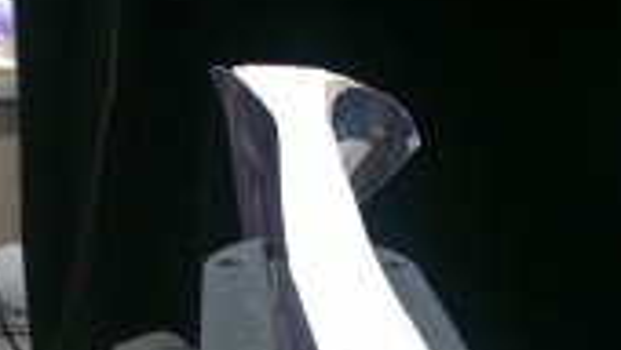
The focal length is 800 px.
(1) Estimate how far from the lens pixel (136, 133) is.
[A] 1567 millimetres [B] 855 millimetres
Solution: A
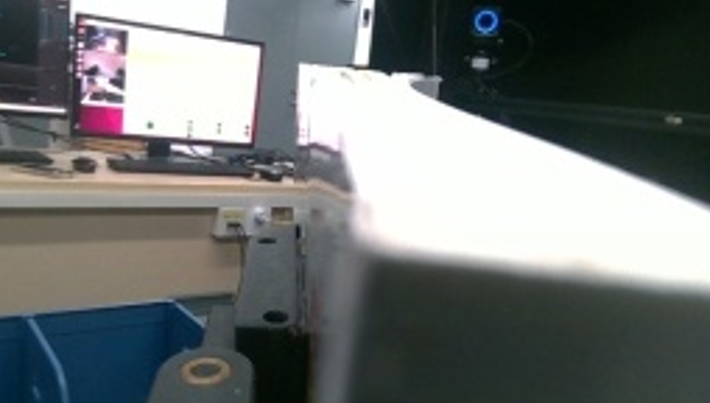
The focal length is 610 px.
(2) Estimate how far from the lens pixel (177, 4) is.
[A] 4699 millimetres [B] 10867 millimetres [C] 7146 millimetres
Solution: A
